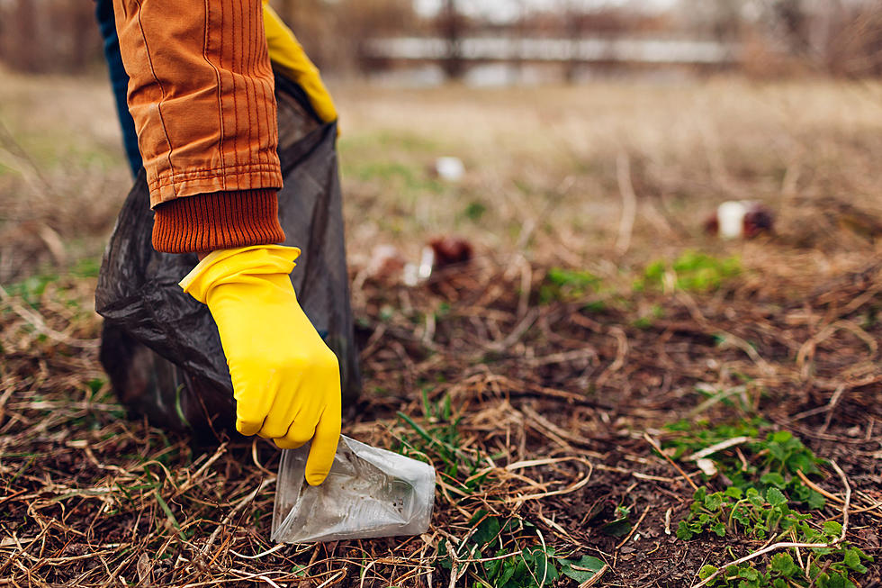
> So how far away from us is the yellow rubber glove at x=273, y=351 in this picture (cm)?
55.1
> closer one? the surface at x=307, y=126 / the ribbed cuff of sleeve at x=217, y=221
ribbed cuff of sleeve at x=217, y=221
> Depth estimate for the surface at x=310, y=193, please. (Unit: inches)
28.3
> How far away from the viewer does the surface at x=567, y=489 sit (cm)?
65.8
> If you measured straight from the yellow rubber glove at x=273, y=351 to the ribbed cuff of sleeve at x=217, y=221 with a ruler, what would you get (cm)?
10.8
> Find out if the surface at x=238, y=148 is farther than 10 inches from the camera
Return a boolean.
True
